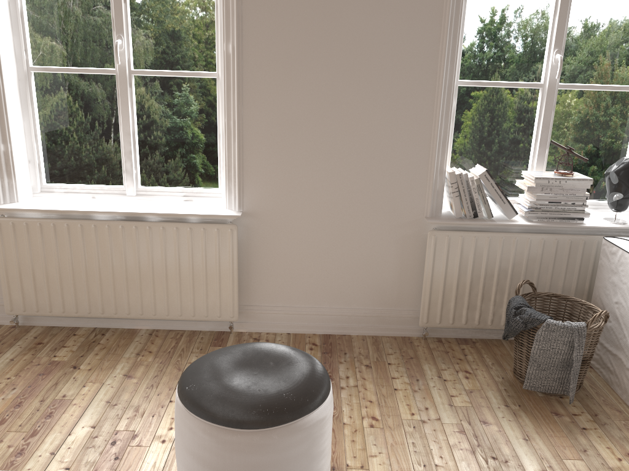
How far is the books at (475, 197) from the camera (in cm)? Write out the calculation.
Edges: (469, 172), (481, 217)
Physical span ≈ 23.9 cm
Span in the image = √((481 − 469)² + (217 − 172)²) = 47 px
Focal length ≈ 540 px
Depth = focal length × physical span / span in the image = 540 × 23.9 / 47 = 274.6 cm
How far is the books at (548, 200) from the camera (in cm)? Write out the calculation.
Edges: (518, 197), (586, 201)
Physical span ≈ 35.0 cm
Span in the image = √((586 − 518)² + (201 − 197)²) = 68 px
Depth = focal length × physical span / span in the image = 540 × 35.0 / 68 = 277.9 cm
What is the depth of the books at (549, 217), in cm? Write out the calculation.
Edges: (519, 215), (588, 216)
Physical span ≈ 36.1 cm
Span in the image = √((588 − 519)² + (216 − 215)²) = 69 px
Depth = focal length × physical span / span in the image = 540 × 36.1 / 69 = 282.5 cm
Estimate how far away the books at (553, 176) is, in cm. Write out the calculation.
Edges: (522, 176), (593, 179)
Physical span ≈ 35.8 cm
Span in the image = √((593 − 522)² + (179 − 176)²) = 71 px
Depth = focal length × physical span / span in the image = 540 × 35.8 / 71 = 272.3 cm
